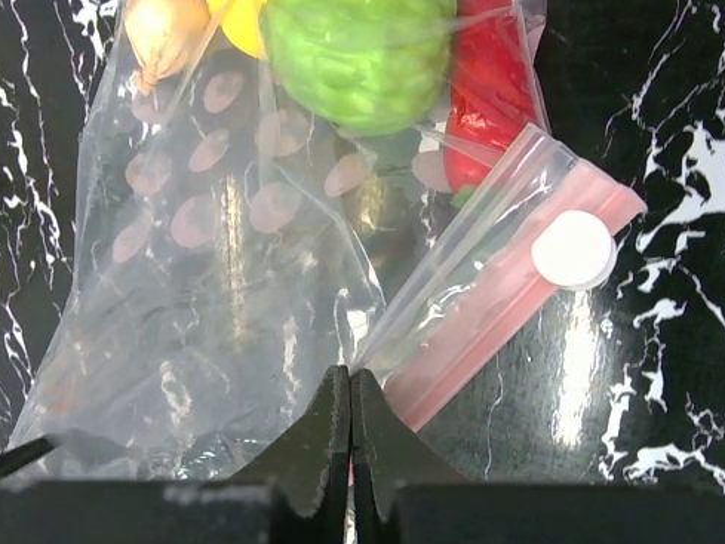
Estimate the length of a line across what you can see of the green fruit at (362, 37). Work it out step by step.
Real size ≈ 6.7 cm
Endpoints: (266, 37), (449, 37)
Apparent size = 449 - 266 = 183 px
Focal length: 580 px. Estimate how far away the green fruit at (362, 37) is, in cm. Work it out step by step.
Depth = focal length * real size / apparent size = 580 * 6.7 / 183 = 21.2 cm
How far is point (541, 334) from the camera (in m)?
0.299
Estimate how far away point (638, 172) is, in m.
0.260
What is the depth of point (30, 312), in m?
0.455
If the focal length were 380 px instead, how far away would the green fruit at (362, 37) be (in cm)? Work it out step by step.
Depth = focal length * real size / apparent size = 380 * 6.7 / 183 = 13.9 cm
